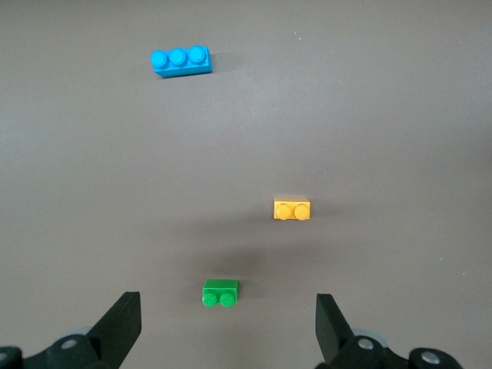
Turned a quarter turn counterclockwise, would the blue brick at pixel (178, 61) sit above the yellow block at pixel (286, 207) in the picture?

no

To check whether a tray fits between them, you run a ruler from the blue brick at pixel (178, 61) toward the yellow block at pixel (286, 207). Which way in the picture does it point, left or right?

right

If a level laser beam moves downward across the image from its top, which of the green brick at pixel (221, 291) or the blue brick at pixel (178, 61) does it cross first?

the blue brick

